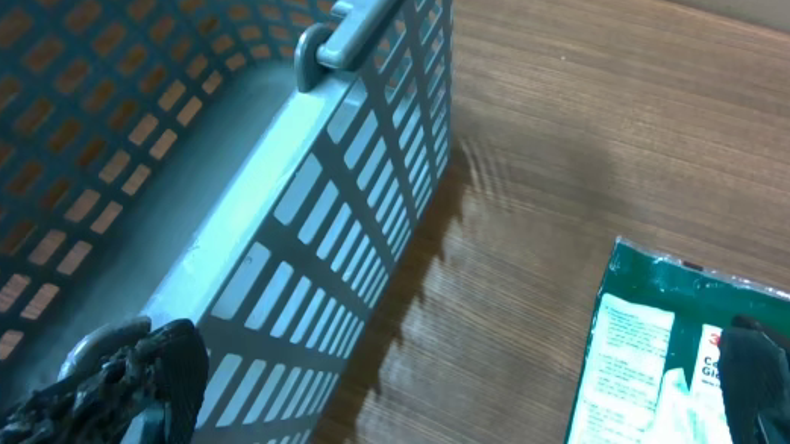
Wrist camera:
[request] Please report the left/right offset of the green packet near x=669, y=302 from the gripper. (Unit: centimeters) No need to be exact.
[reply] 15 cm right to line up with the green packet near x=669, y=302.
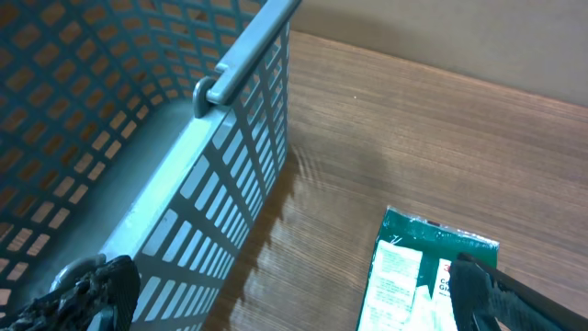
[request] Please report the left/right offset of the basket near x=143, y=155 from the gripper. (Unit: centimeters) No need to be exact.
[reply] 22 cm left to line up with the basket near x=143, y=155.
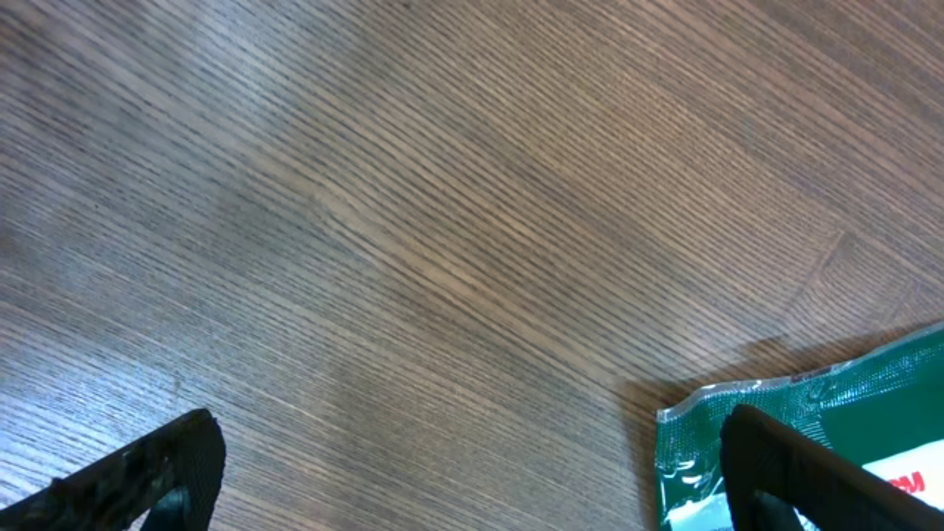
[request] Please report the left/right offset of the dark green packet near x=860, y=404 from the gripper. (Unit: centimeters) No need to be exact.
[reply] 14 cm right to line up with the dark green packet near x=860, y=404.
